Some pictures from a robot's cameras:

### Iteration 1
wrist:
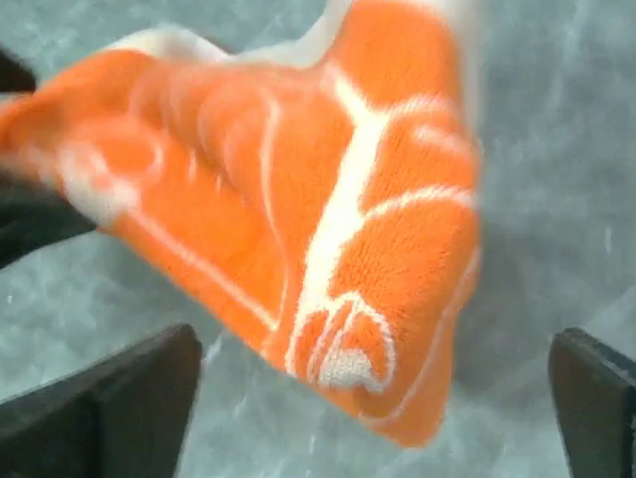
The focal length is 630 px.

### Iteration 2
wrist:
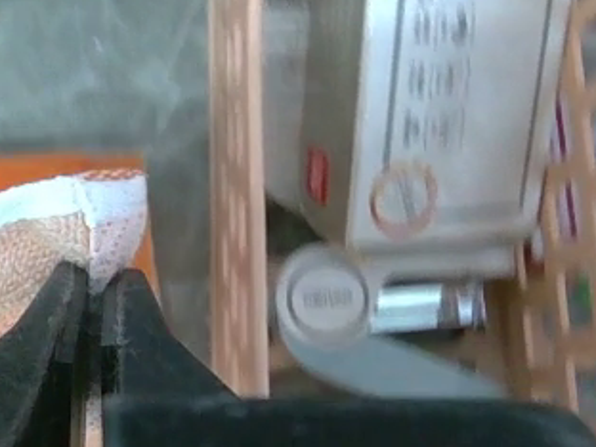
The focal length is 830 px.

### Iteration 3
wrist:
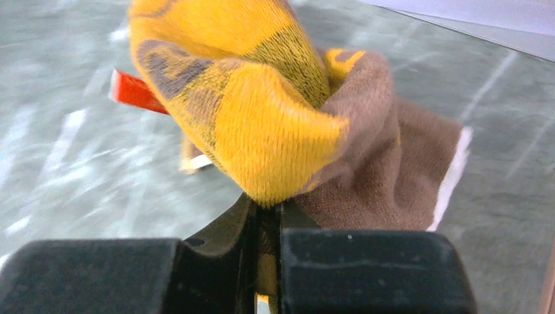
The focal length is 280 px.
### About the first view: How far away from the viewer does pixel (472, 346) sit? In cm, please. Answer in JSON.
{"answer_cm": 33.5}

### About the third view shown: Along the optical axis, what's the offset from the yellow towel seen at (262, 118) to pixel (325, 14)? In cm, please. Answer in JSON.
{"answer_cm": 11.2}

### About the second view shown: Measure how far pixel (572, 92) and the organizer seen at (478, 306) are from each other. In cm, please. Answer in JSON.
{"answer_cm": 5.9}

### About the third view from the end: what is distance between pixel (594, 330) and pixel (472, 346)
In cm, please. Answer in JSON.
{"answer_cm": 6.5}

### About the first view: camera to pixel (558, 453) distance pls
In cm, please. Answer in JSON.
{"answer_cm": 30.2}

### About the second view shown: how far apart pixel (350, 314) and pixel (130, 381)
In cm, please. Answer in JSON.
{"answer_cm": 13.2}

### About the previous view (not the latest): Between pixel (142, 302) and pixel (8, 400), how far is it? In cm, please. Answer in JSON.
{"answer_cm": 3.8}

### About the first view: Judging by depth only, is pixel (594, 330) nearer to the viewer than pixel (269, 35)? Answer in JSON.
{"answer": true}

